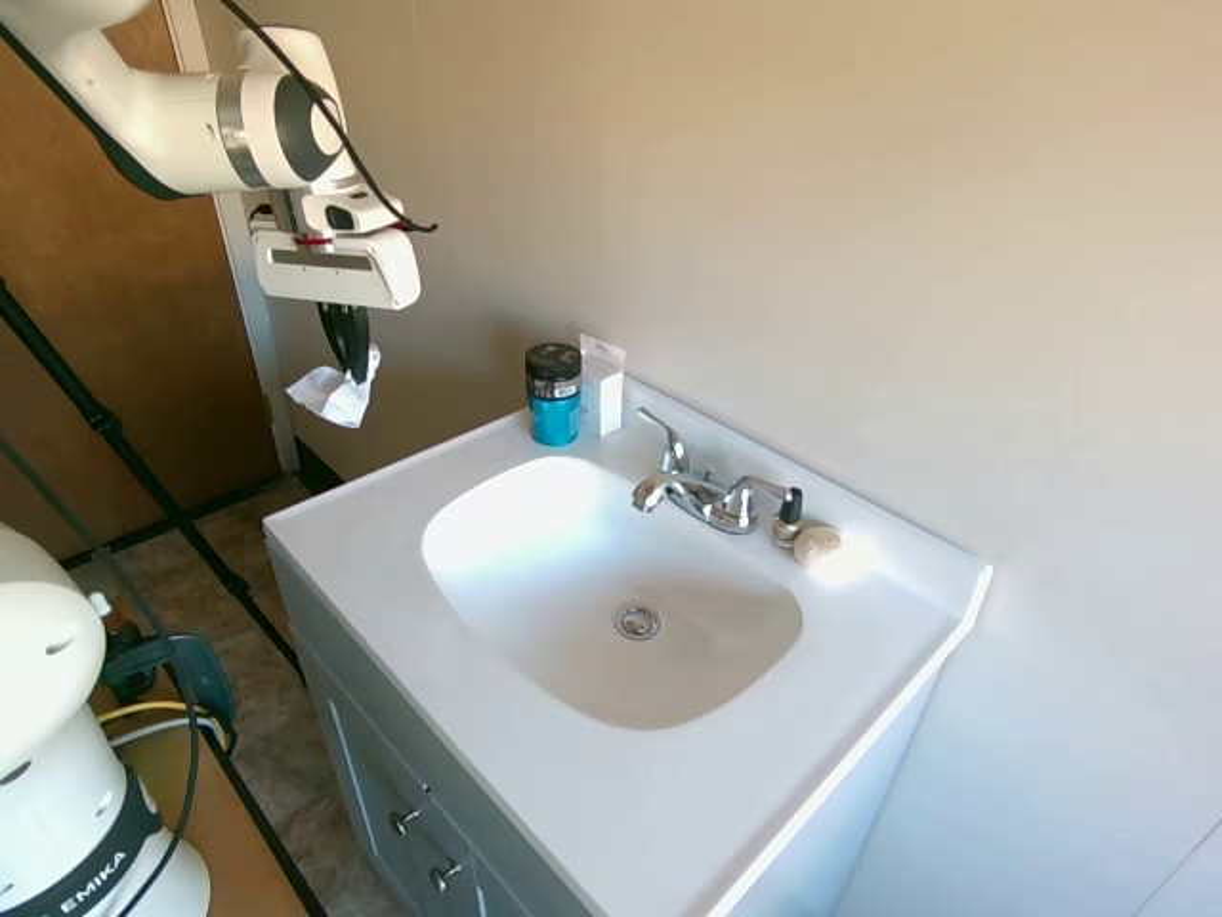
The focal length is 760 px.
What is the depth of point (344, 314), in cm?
82.3
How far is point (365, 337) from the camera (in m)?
0.851
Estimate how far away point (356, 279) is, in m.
0.782
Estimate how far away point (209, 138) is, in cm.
62.5
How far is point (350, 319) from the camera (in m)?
0.823
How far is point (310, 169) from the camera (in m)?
0.656
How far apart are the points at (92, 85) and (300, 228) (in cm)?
21.9
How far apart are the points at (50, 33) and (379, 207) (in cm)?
30.3
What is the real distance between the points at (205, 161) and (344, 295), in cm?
19.1
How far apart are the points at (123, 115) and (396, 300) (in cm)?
26.6
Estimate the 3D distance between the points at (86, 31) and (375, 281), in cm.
32.7
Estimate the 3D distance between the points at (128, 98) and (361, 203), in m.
0.207
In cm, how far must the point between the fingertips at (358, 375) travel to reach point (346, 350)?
3.7
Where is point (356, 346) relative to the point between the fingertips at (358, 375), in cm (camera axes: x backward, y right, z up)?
3.4, 0.9, 2.8
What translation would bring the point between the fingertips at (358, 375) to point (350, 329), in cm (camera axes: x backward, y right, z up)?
4.6, 0.7, 4.5
